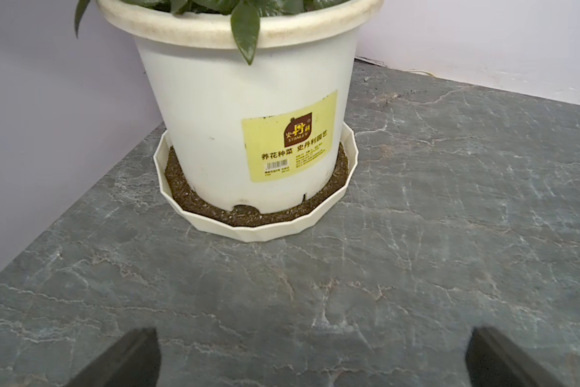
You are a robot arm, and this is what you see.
Measured from the fingertips, the white pot at pixel 254,123 is 11.6 cm away.
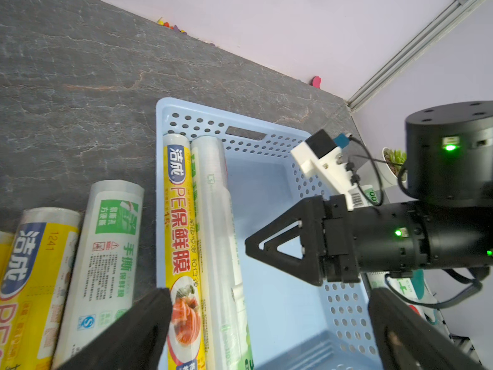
Measured from the fingertips, the yellow roll at pixel 179,242 is 16.1 cm away.
